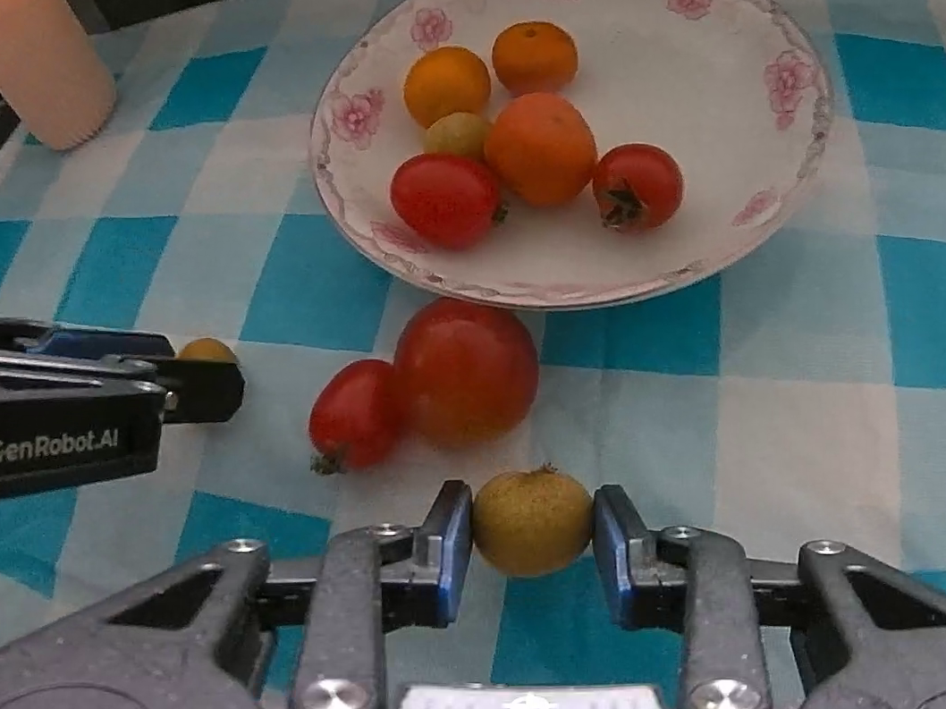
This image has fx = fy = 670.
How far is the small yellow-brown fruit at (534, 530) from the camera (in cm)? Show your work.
Physical size ≈ 2.2 cm
Opposite edges: (525, 471), (542, 575)
Size in pixels = √((542 − 525)² + (575 − 471)²) = 105 px
Depth = focal length × physical size / size in pixels = 670 × 2.2 / 105 = 14.0 cm
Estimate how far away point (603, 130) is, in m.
0.237
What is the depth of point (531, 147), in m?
0.201
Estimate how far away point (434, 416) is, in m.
0.180
